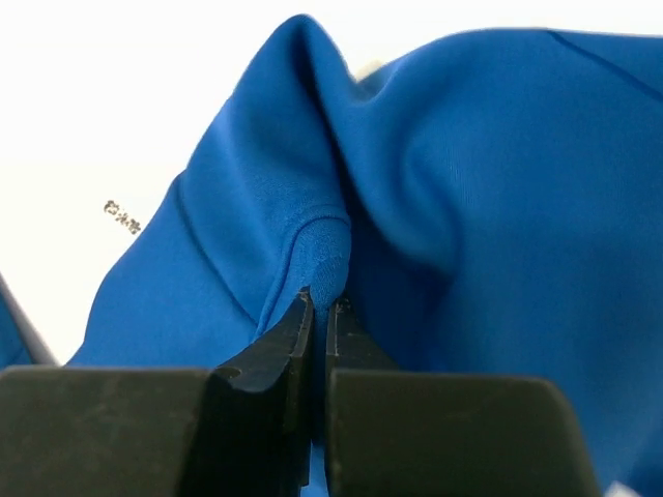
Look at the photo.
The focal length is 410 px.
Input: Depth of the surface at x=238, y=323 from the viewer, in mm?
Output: 167 millimeters.
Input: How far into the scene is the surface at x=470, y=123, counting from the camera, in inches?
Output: Its depth is about 6.8 inches.
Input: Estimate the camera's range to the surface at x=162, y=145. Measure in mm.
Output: Close to 234 millimeters.
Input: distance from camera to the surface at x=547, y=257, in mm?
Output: The surface at x=547, y=257 sits about 179 millimeters away.
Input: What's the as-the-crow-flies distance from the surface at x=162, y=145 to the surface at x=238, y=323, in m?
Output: About 0.128 meters.
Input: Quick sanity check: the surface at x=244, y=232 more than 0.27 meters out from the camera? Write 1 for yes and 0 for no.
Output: 0
